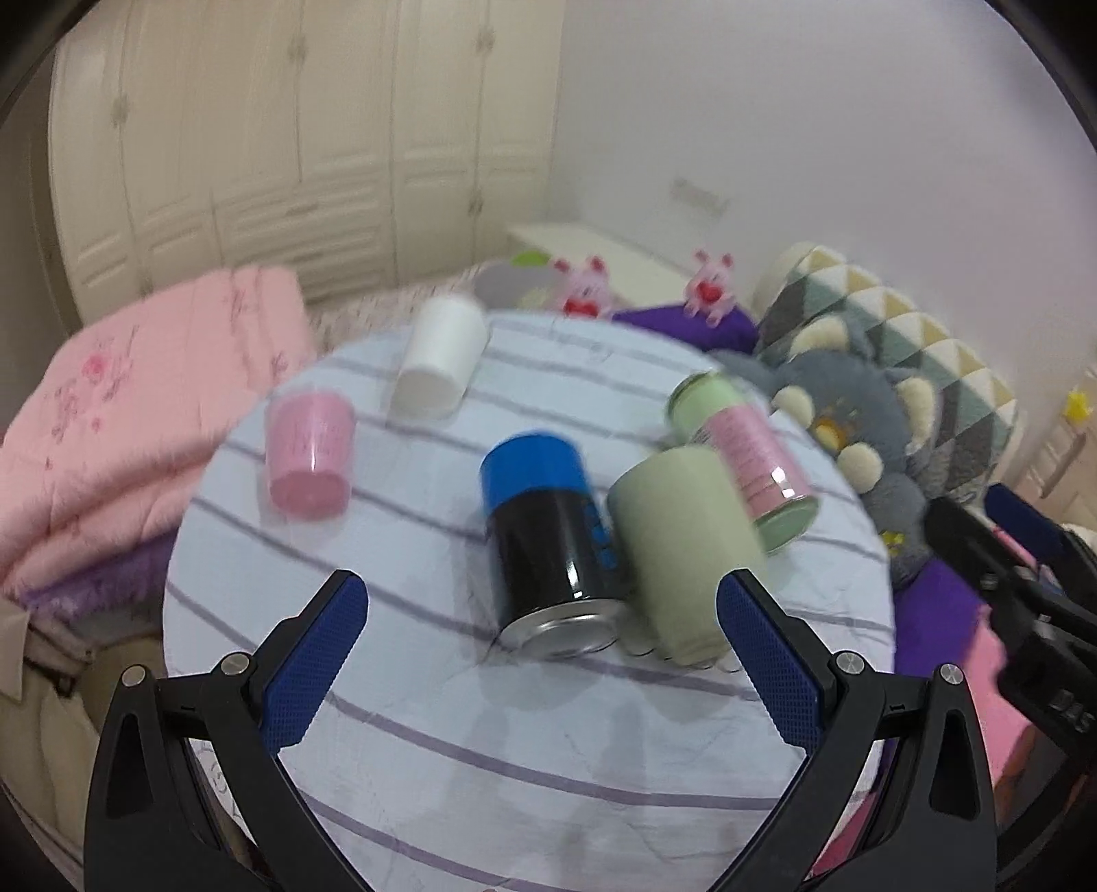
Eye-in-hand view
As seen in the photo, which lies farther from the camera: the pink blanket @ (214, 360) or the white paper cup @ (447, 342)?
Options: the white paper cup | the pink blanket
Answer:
the pink blanket
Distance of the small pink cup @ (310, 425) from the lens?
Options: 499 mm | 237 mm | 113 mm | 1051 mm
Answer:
237 mm
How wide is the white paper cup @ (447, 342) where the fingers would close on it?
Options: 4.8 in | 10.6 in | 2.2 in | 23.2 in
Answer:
2.2 in
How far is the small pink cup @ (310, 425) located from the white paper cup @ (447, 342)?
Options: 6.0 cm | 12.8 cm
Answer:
12.8 cm
